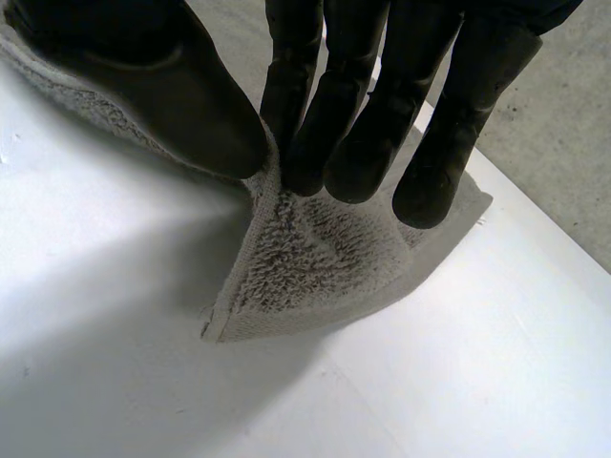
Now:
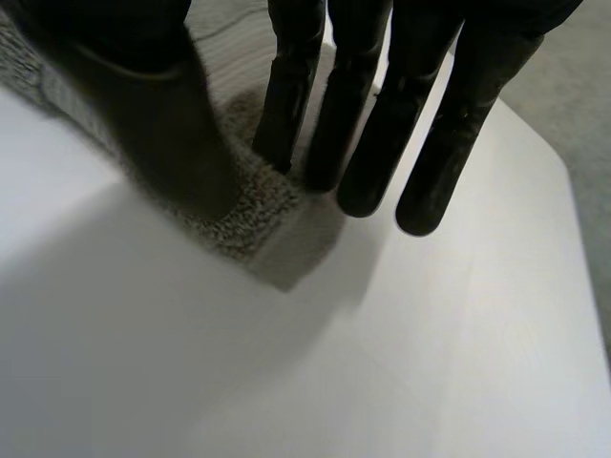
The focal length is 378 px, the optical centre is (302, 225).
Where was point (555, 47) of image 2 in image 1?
out of view
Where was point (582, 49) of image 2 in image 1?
out of view
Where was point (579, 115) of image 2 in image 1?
out of view
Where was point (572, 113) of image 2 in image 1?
out of view
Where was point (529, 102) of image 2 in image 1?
out of view
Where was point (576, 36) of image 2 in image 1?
out of view
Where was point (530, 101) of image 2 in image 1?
out of view
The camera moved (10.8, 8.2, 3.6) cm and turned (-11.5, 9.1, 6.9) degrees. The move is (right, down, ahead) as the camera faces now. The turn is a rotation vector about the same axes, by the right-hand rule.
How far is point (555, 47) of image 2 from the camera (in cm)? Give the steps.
Match in image 1: out of view, so can't triangulate
Depth by eye ≈ 49.2 cm
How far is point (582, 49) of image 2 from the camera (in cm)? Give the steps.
Match in image 1: out of view, so can't triangulate
Depth by eye ≈ 48.0 cm
